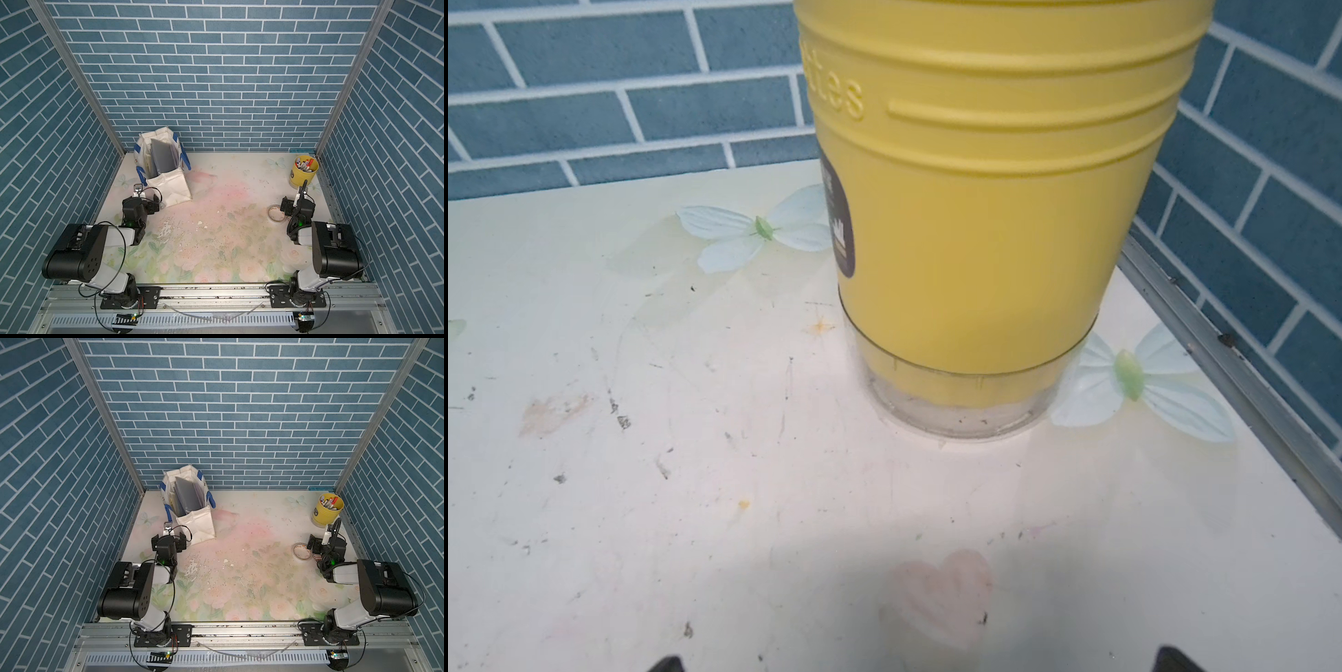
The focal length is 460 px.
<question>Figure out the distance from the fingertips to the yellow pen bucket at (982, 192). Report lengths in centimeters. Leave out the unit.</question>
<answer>10.6</answer>
